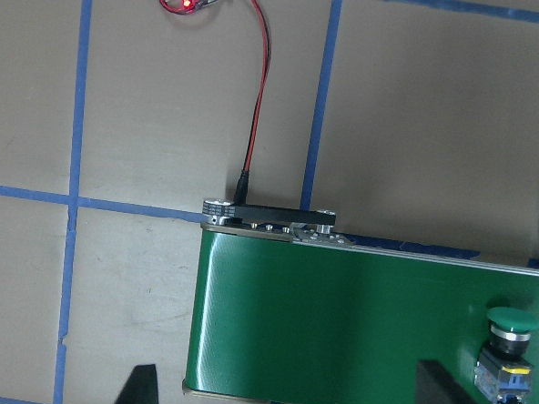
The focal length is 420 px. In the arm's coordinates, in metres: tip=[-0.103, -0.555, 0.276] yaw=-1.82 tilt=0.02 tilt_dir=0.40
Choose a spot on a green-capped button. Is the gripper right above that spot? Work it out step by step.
Green-capped button: pixel (509, 318)
Spot straight below the gripper: (268, 261)
Gap right in the picture ≈ 0.205 m
Gap up in the picture ≈ -0.051 m
Picture right, in the arm's axes = (cos(yaw), sin(yaw)) = (cos(-1.82), sin(-1.82)) = (-0.247, -0.969)
Picture up, in the arm's axes = (-sin(yaw), cos(yaw)) = (0.969, -0.247)
Move = gap right * picture right + gap up * picture up = 0.205 * (-0.247, -0.969) + (-0.051) * (0.969, -0.247) = (-0.100, -0.186) m
Goal = tip + move = (-0.103, -0.555) + (-0.100, -0.186) = (-0.203, -0.741) m
Length of the move = sqrt((-0.100)^2 + (-0.186)^2) = 0.211 m
Lined up (within 0.02 m)? 0.211 >= 0.02, so no
